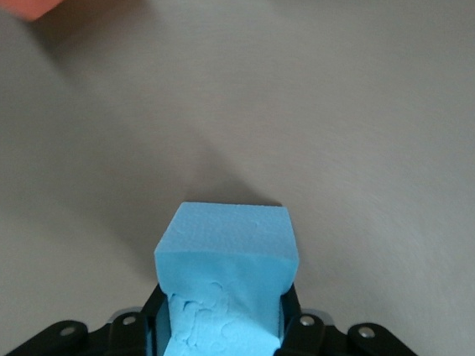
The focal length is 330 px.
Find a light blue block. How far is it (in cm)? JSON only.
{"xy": [226, 258], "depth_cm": 12.6}
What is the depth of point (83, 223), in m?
0.19
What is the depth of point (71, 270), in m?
0.20
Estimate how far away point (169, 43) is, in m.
0.17
